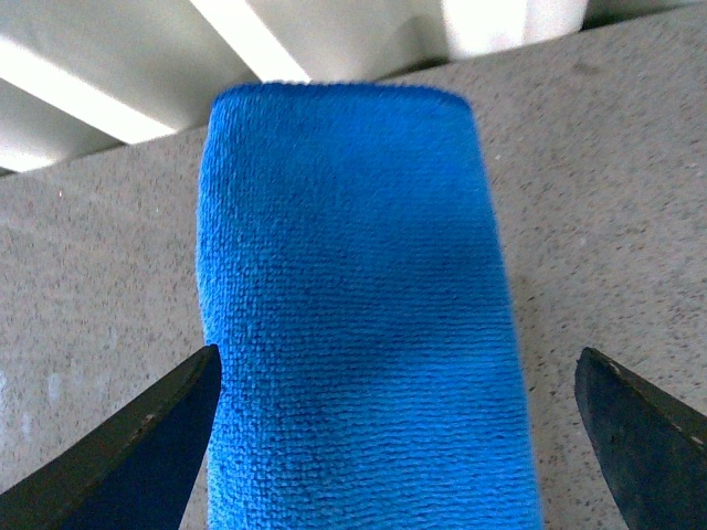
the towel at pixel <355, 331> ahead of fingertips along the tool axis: 3.1 cm
